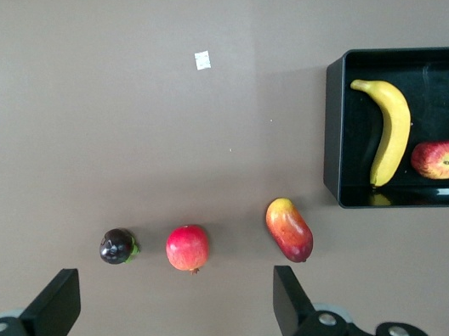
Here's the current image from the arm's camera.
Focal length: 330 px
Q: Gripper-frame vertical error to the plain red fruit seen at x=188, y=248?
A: 13.8 centimetres down
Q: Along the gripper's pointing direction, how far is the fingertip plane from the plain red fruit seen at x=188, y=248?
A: 38.4 centimetres
